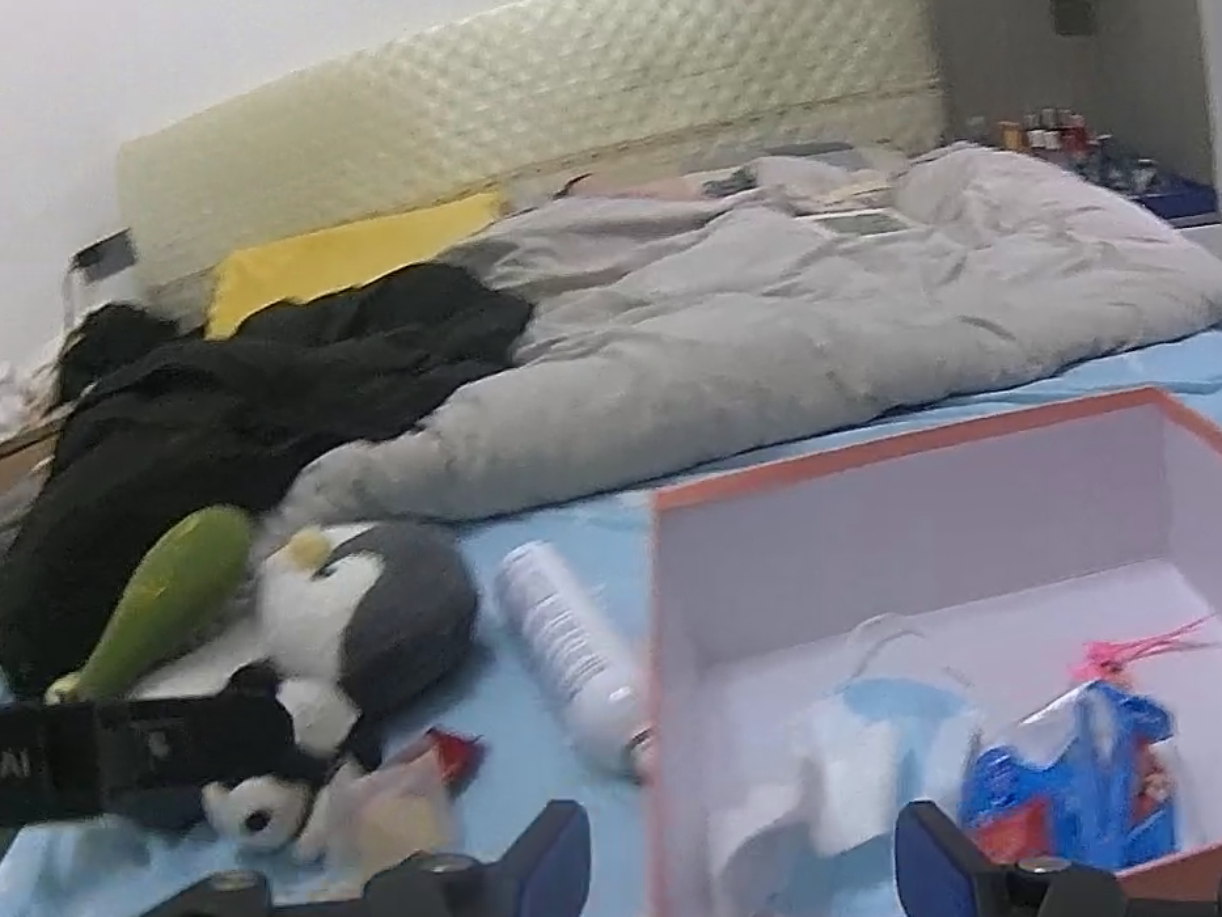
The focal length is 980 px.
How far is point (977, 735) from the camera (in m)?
0.442
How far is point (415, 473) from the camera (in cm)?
75.5
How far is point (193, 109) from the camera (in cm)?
172.2
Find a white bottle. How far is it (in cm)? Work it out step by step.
Pixel: (576, 653)
Edges: (539, 686), (626, 637)
Span in the image = √((626 - 539)² + (686 - 637)²) = 100 px
True span ≈ 5.7 cm
Depth = focal length × true span / span in the image = 980 × 5.7 / 100 = 55.9 cm
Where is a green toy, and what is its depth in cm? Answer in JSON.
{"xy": [164, 600], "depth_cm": 50.7}
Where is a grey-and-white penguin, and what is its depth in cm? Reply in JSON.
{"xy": [373, 613], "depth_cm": 55.0}
